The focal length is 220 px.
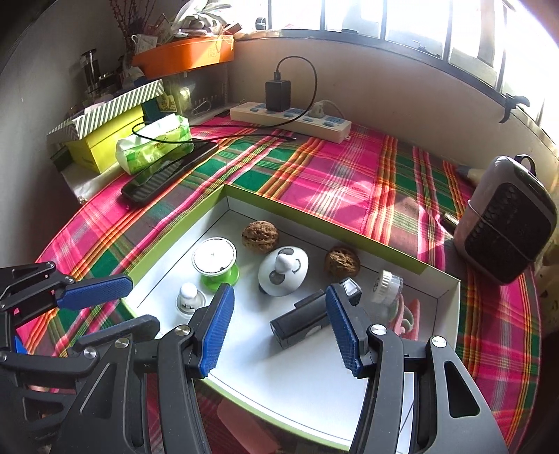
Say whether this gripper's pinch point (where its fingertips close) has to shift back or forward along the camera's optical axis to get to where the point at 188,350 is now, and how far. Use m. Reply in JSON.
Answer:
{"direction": "back", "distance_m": 0.062}

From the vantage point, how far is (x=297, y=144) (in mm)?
332

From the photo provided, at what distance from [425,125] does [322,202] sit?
344 millimetres

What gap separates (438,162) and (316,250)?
0.38m

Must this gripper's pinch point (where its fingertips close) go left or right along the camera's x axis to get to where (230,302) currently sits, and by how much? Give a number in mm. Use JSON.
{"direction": "left", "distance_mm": 26}

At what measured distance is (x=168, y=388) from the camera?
4.6 cm

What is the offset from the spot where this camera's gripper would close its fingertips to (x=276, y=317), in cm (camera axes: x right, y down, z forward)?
(-0.2, 2.7, 2.6)

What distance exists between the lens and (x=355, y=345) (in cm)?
6.9

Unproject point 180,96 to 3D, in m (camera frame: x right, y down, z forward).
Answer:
(-0.231, -0.324, 0.394)

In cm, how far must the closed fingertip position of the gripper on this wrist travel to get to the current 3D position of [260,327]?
4.1

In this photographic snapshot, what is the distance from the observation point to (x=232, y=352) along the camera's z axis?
0.449 ft

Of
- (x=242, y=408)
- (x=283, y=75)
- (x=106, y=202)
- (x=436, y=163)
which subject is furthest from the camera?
(x=283, y=75)

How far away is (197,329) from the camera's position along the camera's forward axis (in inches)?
3.06

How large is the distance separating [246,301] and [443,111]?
19.55 inches

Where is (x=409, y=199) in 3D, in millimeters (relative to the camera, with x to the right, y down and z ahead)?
(176, -47, 246)

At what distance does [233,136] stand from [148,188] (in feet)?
0.56

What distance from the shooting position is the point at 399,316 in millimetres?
134

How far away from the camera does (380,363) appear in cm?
5.7

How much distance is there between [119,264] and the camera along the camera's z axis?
0.18m

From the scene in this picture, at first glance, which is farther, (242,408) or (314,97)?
(314,97)

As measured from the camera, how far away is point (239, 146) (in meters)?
0.33

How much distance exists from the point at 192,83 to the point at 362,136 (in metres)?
0.41

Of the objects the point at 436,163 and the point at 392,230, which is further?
the point at 436,163

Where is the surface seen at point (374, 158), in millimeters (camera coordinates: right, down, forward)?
(162, -127, 320)

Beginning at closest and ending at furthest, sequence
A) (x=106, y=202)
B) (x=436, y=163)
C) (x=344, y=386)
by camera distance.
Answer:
1. (x=344, y=386)
2. (x=106, y=202)
3. (x=436, y=163)

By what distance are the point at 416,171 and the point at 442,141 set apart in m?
0.15

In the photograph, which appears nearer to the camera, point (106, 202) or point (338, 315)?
point (338, 315)
